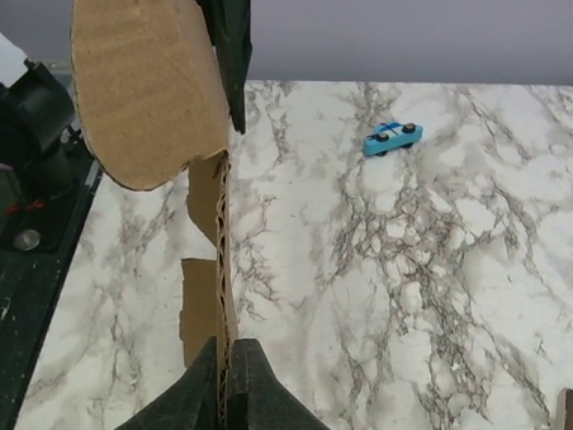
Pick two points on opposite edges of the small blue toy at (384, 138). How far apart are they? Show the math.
True size ≈ 7.8 cm
Opposite edges: (363, 142), (421, 132)
Size in the image = √((421 - 363)² + (142 - 132)²) = 59 px
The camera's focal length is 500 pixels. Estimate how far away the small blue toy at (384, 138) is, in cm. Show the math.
Distance from the camera = focal length · true size / size in the image = 500 · 7.8 / 59 = 66.1 cm
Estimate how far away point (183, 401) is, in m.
0.095
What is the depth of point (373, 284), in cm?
52.1
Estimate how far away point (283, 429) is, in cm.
8.1
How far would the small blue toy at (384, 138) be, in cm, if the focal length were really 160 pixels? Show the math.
Distance from the camera = focal length · true size / size in the image = 160 · 7.8 / 59 = 21.2 cm
